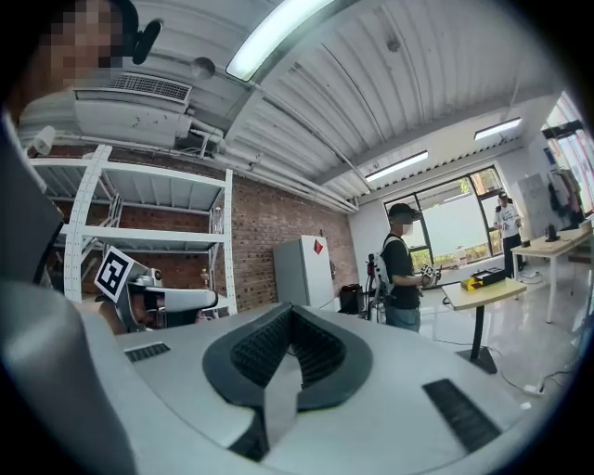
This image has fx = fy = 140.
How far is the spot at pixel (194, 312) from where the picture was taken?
0.6 feet.
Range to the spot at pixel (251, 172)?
Estimated at 5.6 feet.
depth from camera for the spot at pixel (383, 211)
11.6 feet.
